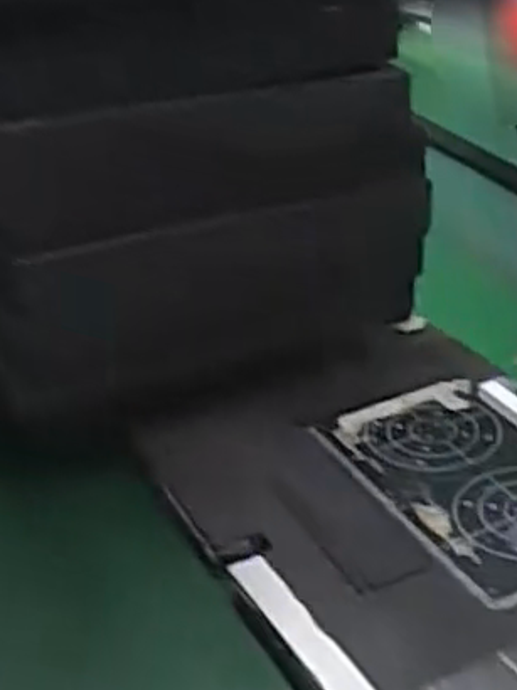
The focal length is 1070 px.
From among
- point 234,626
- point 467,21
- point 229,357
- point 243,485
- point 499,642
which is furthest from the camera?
point 467,21

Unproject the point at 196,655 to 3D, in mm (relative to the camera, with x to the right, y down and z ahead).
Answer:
(-34, 169, 578)

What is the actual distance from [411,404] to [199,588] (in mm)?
203

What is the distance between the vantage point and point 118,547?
0.629 meters

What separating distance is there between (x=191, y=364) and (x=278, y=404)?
0.212ft

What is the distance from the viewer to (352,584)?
57.2 cm

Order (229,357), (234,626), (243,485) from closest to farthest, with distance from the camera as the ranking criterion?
(234,626) → (243,485) → (229,357)

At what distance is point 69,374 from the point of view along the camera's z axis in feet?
2.411

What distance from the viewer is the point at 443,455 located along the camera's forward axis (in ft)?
2.199

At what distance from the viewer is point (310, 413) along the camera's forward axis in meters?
0.715

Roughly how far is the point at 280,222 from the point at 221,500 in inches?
7.58

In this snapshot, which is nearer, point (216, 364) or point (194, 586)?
point (194, 586)

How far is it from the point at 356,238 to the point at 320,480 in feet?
0.547

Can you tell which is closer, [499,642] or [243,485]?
[499,642]

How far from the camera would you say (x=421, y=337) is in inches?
31.95

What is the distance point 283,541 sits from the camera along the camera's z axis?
60.4 cm

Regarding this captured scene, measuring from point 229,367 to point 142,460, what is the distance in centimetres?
9.1

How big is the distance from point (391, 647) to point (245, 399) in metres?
0.243

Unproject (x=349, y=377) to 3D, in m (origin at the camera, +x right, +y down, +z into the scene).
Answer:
(0.063, 0.023, 0.736)

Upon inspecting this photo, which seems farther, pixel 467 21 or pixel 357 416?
pixel 467 21

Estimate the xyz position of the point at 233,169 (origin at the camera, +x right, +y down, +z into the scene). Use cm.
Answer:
(-1.5, -11.2, 70.1)

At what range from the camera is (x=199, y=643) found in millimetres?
583

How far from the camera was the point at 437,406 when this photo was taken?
2.356ft
